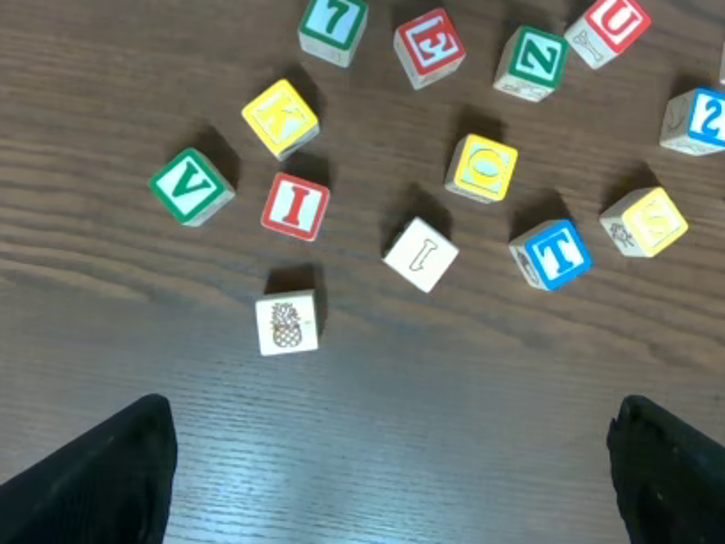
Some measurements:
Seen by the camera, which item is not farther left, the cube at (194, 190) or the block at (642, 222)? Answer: The block.
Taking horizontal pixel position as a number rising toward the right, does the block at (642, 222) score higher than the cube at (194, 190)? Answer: Yes.
